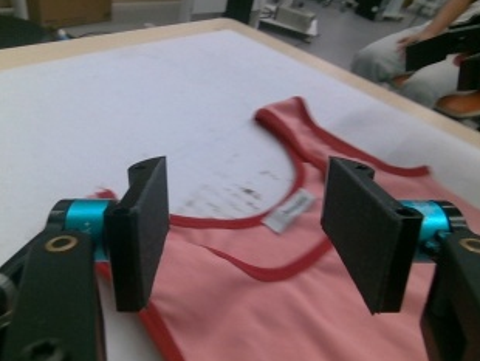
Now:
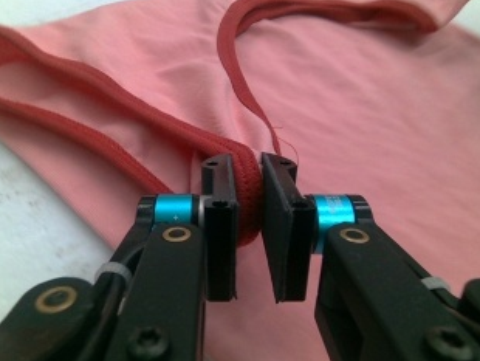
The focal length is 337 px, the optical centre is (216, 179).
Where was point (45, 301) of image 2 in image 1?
on the gripper
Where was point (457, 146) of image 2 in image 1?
hidden
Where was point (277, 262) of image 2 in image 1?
on the gripper
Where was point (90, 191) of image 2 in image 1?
out of view
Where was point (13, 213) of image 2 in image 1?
out of view
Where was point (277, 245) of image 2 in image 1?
on the gripper
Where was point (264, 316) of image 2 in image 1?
out of view
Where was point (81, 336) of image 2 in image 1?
on the gripper
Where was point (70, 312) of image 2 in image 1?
on the gripper
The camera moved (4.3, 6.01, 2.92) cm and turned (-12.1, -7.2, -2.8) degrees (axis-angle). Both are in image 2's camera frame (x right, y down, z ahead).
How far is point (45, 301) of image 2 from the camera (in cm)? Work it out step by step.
In image 1: it moves with the camera, so can't triangulate
Depth by eye ≈ 5.6 cm
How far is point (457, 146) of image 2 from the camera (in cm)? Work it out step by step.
In image 1: hidden, so can't triangulate
Depth by eye ≈ 19.1 cm
